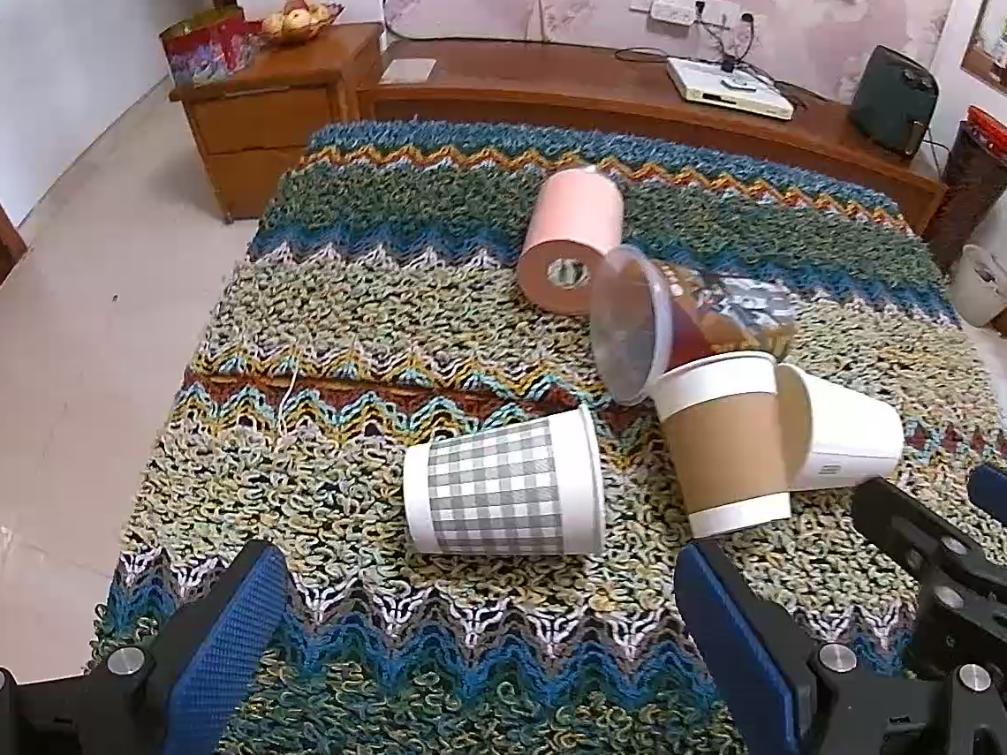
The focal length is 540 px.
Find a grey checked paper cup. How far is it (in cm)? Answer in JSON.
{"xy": [504, 485], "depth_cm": 22.3}
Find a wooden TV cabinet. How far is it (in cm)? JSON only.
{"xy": [606, 92], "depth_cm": 115.6}
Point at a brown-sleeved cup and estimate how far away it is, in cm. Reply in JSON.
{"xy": [725, 441], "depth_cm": 23.8}
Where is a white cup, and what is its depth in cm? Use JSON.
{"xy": [840, 432], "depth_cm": 23.4}
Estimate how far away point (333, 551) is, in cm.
26.8
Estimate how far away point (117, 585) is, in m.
0.255
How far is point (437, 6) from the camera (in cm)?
130.1
